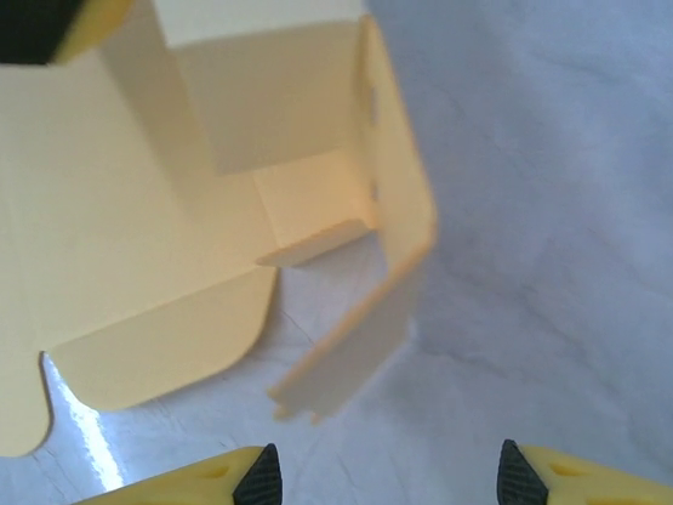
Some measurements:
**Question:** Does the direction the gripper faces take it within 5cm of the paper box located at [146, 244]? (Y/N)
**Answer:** N

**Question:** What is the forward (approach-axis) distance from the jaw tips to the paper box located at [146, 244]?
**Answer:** 11.7cm forward.

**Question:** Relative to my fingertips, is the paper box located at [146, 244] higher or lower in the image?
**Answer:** Higher.

